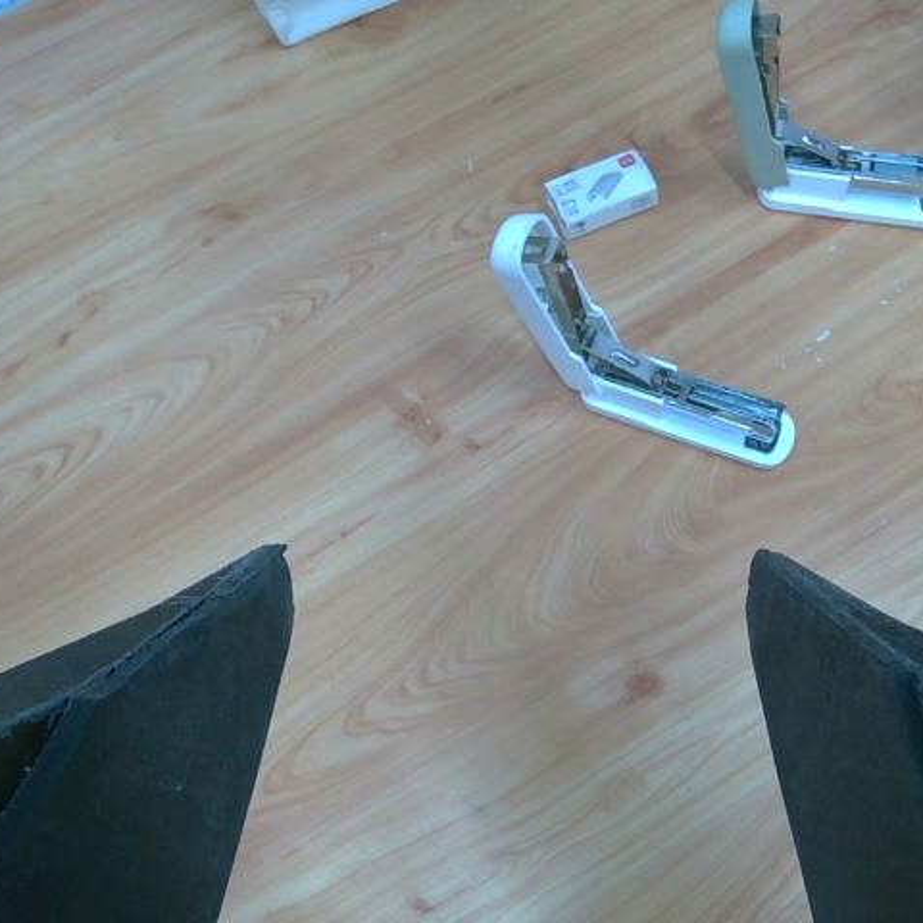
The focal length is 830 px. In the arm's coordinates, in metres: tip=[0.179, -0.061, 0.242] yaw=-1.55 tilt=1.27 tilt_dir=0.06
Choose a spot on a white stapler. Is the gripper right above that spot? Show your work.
White stapler: pixel (637, 389)
Spot straight below the gripper: (575, 707)
Error right in the picture ≈ 0.033 m
Error up in the picture ≈ 0.141 m
Picture right, in the arm's axes = (cos(yaw), sin(yaw)) = (cos(-1.55), sin(-1.55)) = (0.021, -1.000)
Picture up, in the arm's axes = (-sin(yaw), cos(yaw)) = (1.000, 0.021)
Move = error right × picture right + error up × picture up = 0.033 × (0.021, -1.000) + 0.141 × (1.000, 0.021) = (0.142, -0.030) m
Goal = tip + move = (0.179, -0.061) + (0.142, -0.030) = (0.321, -0.091) m
Distance to move = √(0.142² + (-0.030)²) = 0.145 m
Lined up (within 0.02 m)? 0.145 ≥ 0.02, so no
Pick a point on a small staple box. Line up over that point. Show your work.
Small staple box: pixel (608, 191)
Spot straight below the gripper: (575, 707)
Error right in the picture ≈ 0.024 m
Error up in the picture ≈ 0.265 m
Picture right, in the arm's axes = (cos(yaw), sin(yaw)) = (cos(-1.55), sin(-1.55)) = (0.021, -1.000)
Picture up, in the arm's axes = (-sin(yaw), cos(yaw)) = (1.000, 0.021)
Move = error right × picture right + error up × picture up = 0.024 × (0.021, -1.000) + 0.265 × (1.000, 0.021) = (0.266, -0.018) m
Goal = tip + move = (0.179, -0.061) + (0.266, -0.018) = (0.445, -0.079) m
Distance to move = √(0.266² + (-0.018)²) = 0.267 m
Already lined up (within 0.02 m)? 0.267 ≥ 0.02, so no
